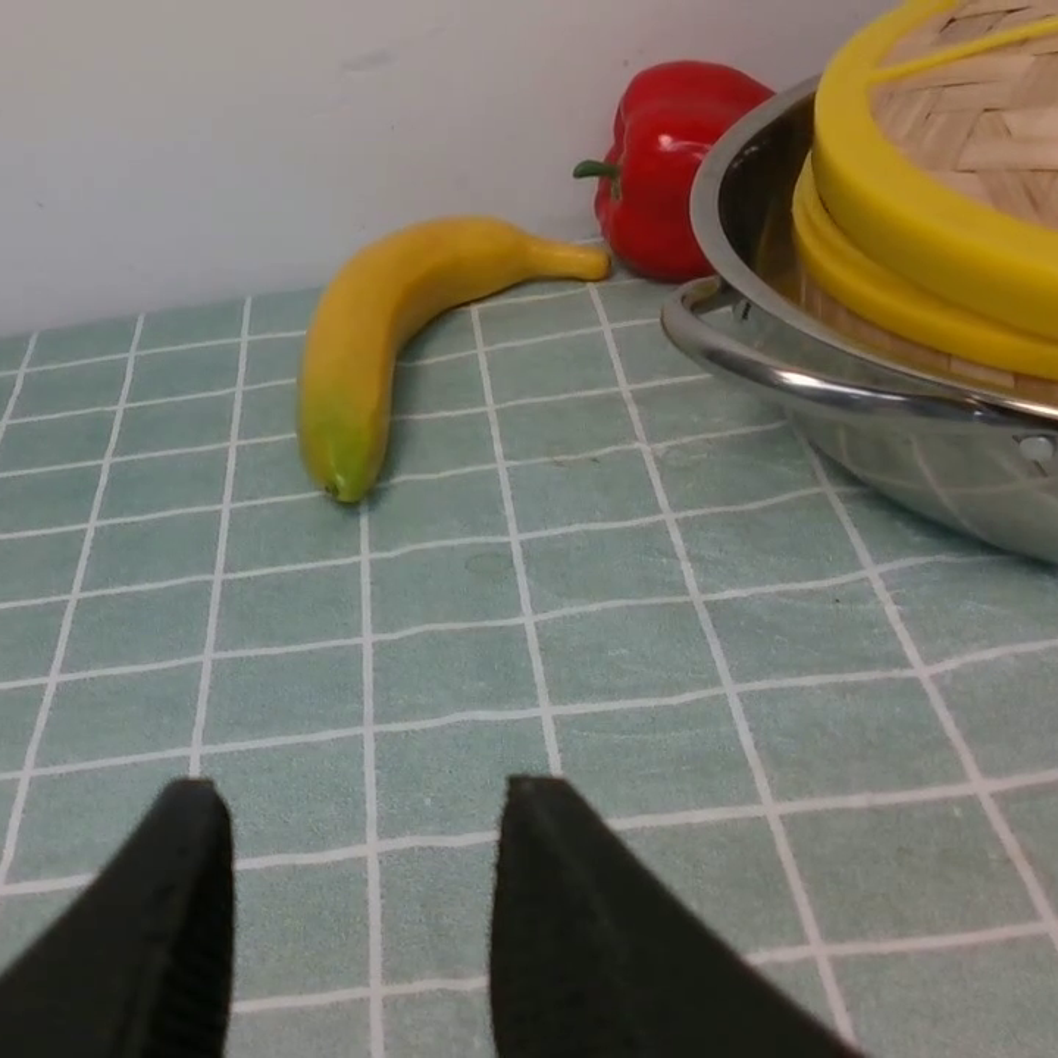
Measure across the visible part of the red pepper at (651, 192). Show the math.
Real size ≈ 7.7 cm
Opposite edges: (626, 264), (697, 62)
Size in pixels = √((697 − 626)² + (264 − 62)²) = 214 px
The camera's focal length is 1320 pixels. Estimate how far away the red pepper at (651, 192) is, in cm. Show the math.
Distance = focal length × real size ÷ size in pixels = 1320 × 7.7 ÷ 214 = 47.5 cm
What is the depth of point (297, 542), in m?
0.414
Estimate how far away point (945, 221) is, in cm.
32.2
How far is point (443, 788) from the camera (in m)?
0.326
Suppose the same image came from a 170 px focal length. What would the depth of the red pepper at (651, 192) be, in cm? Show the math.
Distance = focal length × real size ÷ size in pixels = 170 × 7.7 ÷ 214 = 6.1 cm
